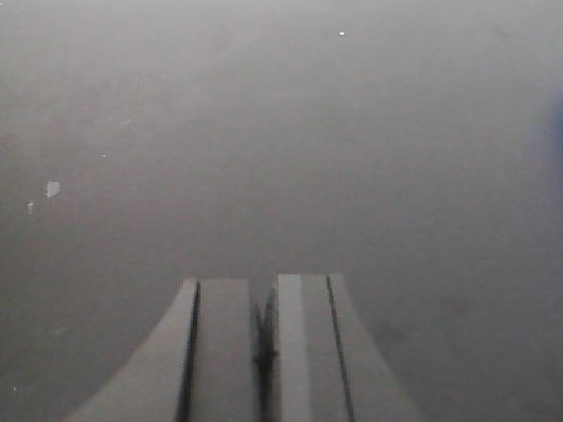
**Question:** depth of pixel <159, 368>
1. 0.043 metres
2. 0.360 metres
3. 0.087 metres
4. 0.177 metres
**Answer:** 3

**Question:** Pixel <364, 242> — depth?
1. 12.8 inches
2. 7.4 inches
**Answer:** 1

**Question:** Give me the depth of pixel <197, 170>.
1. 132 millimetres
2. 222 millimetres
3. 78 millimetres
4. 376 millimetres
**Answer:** 4

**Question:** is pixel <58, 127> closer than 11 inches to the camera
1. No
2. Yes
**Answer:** 1

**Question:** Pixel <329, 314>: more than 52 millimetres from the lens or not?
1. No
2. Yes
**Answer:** 2

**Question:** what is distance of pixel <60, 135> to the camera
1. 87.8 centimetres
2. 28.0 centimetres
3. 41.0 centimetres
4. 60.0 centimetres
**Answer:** 3

